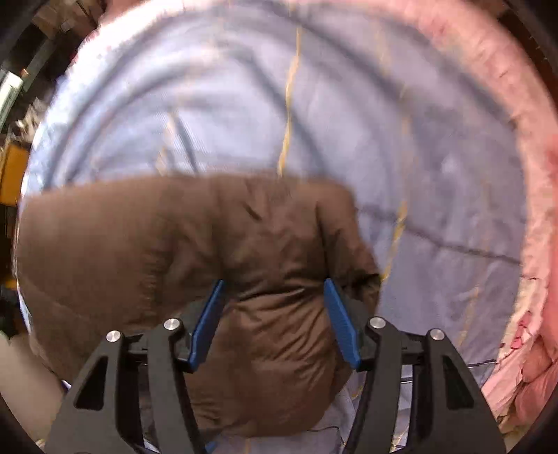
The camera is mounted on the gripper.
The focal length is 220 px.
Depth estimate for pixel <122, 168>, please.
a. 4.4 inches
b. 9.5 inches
b
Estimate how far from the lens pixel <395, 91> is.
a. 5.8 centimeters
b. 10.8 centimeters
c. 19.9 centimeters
c
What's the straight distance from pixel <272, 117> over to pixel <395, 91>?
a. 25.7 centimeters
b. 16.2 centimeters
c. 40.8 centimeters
b
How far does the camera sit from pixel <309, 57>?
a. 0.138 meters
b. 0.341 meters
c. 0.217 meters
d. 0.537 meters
c
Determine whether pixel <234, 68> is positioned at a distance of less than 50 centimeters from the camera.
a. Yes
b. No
a
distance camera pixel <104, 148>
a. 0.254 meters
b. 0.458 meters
a
